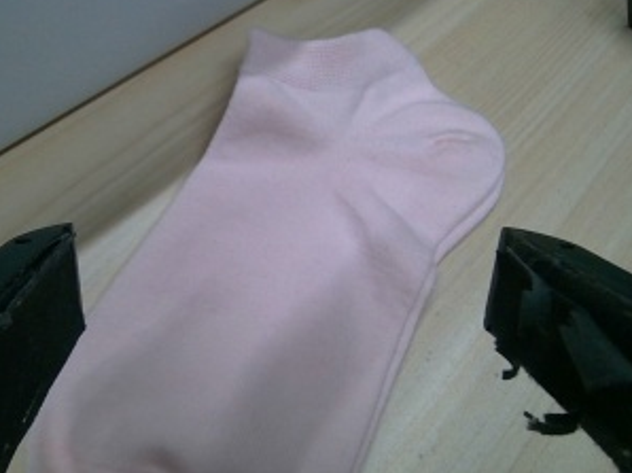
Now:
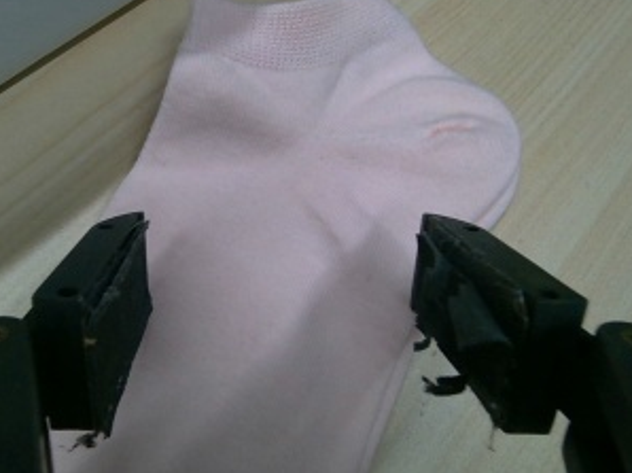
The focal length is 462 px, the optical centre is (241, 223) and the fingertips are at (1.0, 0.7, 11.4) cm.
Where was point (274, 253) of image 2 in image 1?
[312, 229]
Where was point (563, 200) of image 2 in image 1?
[539, 201]
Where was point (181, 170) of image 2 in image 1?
[239, 163]
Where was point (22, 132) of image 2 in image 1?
[112, 131]
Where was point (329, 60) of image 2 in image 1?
[354, 85]
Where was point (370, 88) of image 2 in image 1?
[386, 107]
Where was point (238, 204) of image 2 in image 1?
[283, 191]
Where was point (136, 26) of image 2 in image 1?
[205, 52]
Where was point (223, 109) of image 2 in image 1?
[273, 118]
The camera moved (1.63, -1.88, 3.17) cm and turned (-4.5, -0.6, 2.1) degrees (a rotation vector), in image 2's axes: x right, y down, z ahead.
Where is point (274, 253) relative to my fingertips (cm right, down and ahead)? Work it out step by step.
In image 1: (312, 229)
Lens distortion: small
Corrected for the turn = (312, 229) rotated by (4.5, 0.6, -2.1) degrees = (317, 190)
Disparity in y = 190 − 253 = -63 px
Pixels from centre = 190 − 223 = -33 px
Depth = (focal length × move down − pixels from centre × move ahead) ÷ disparity = (462 × (-1.88) − (-33) × 3.17) ÷ (-63) = (-868.56 − (-104.61)) ÷ (-63) = -763.95 ÷ (-63) = 12.1 cm
Right of the camera = (x − centre x) × depth ÷ focal length = (274 − 241) × 12.1 ÷ 462 = 0.9 cm
Down from the camera = (y − centre y) × depth ÷ focal length = (253 − 223) × 12.1 ÷ 462 = 0.8 cm
From the fingertips = (right, down, depth) − fingertips = (0.9, 0.8, 12.1) − (1.0, 0.7, 11.4) = (-0.1, 0.1, 0.7) cm
Would closing now pinch that exact spot? maybe
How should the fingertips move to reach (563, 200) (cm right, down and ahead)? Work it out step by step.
In image 1: (539, 201)
Lens distortion: small
Corrected for the turn = (539, 201) rotated by (4.5, 0.6, -2.1) degrees = (547, 153)
Disparity in y = 153 − 200 = -47 px
Pixels from centre = 153 − 223 = -70 px
Depth = (focal length × move down − pixels from centre × move ahead) ÷ disparity = (462 × (-1.88) − (-70) × 3.17) ÷ (-47) = (-868.56 − (-221.9)) ÷ (-47) = -646.66 ÷ (-47) = 13.8 cm
Right of the camera = (x − centre x) × depth ÷ focal length = (563 − 241) × 13.8 ÷ 462 = 9.6 cm
Down from the camera = (y − centre y) × depth ÷ focal length = (200 − 223) × 13.8 ÷ 462 = -0.7 cm
From the fingertips = (right, down, depth) − fingertips = (9.6, -0.7, 13.8) − (1.0, 0.7, 11.4) = (8.6, -1.4, 2.4) cm
Would closing now pinch that exact spot? no
